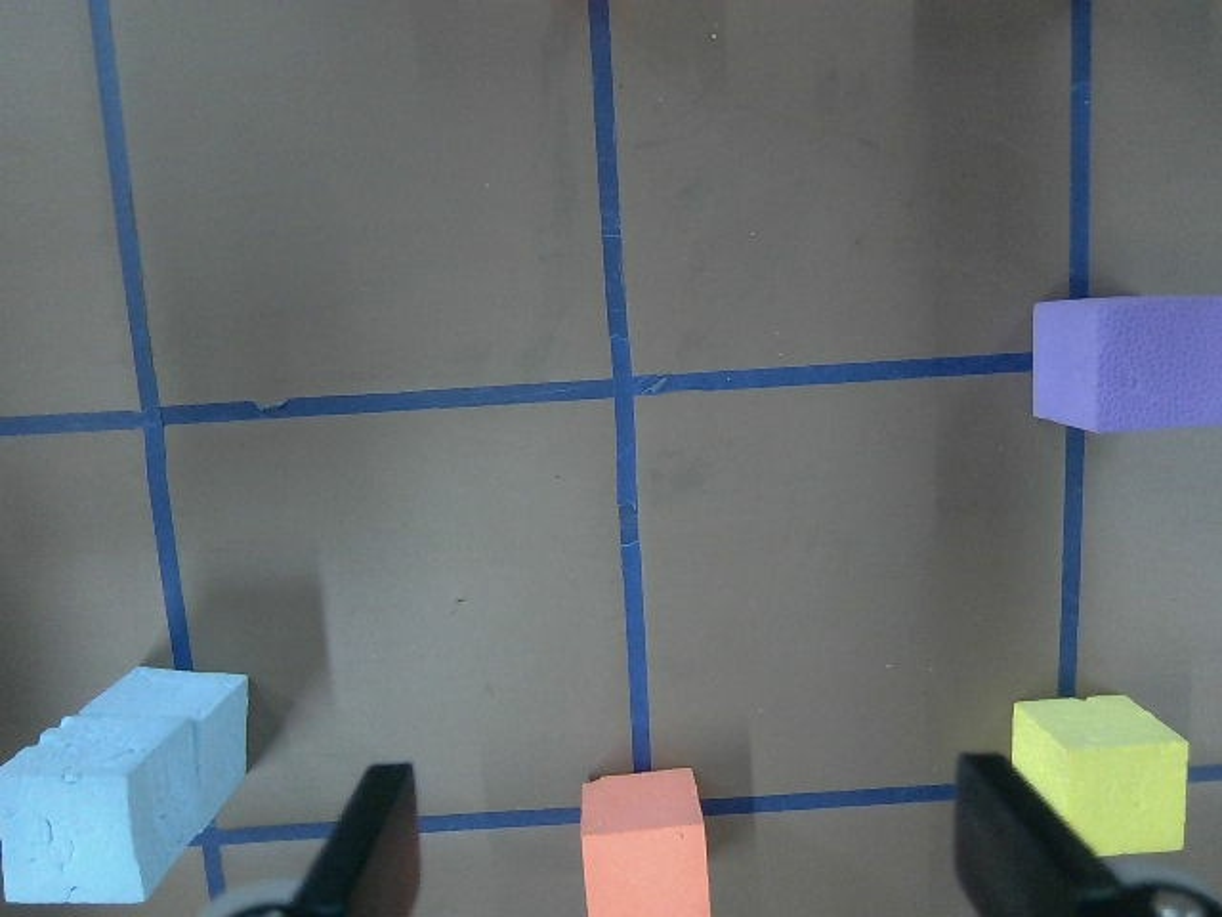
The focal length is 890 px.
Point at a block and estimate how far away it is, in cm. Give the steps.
Position in the image: (642, 820)
Endpoints: (582, 850), (706, 841)
Span in pixels = √((706 − 582)² + (850 − 841)²) = 124 px
Real span ≈ 6.2 cm
Distance = focal length × real span ÷ span in pixels = 890 × 6.2 ÷ 124 = 44.5 cm
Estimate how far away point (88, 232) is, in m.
0.446
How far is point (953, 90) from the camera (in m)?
0.440
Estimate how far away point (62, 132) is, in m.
0.437
